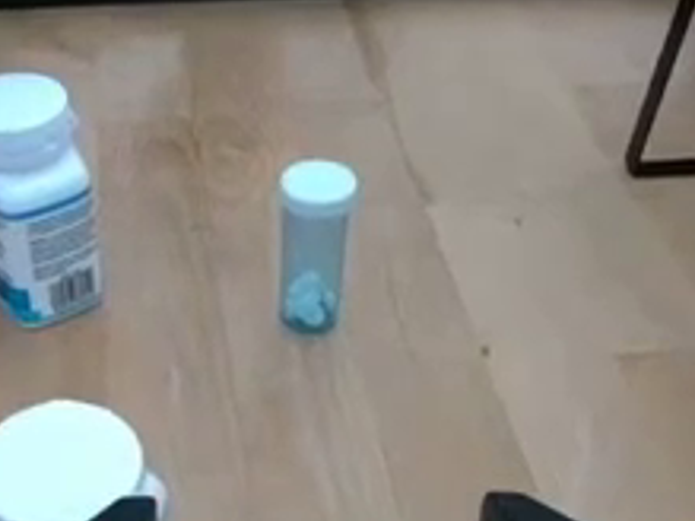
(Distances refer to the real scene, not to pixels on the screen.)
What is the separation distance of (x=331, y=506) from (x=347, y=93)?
0.855ft

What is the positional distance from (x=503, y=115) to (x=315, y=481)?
9.89 inches

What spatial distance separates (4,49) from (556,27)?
0.992ft

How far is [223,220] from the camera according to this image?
0.44 meters

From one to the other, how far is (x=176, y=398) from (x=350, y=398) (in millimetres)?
62

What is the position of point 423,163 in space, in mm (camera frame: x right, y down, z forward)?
(33, -43, 487)

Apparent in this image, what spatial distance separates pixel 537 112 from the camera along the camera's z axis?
1.735 ft

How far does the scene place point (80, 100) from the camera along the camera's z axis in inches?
20.08

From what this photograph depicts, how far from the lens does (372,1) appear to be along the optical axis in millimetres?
613

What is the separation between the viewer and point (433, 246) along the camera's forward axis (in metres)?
0.44

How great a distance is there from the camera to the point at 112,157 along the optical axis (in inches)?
18.67

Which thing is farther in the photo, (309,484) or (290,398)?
(290,398)

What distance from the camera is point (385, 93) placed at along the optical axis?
1.751ft

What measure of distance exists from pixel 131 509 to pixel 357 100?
442 mm

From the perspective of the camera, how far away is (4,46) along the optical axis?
1.798 ft

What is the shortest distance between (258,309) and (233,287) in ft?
0.05

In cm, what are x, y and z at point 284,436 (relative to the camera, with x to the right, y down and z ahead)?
(-2.3, 6.0, 34.8)

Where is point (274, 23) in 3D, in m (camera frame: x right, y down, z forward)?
(-0.043, -0.130, 0.586)

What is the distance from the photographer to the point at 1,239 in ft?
1.17
